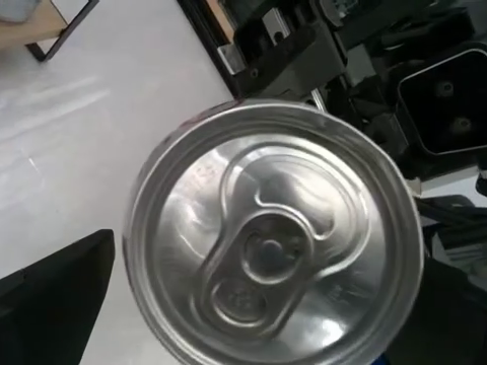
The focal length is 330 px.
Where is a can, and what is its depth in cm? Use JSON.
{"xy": [272, 239], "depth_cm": 6.6}
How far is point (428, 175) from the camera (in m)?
0.171
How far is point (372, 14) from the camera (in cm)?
17.9
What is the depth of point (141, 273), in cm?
6.9
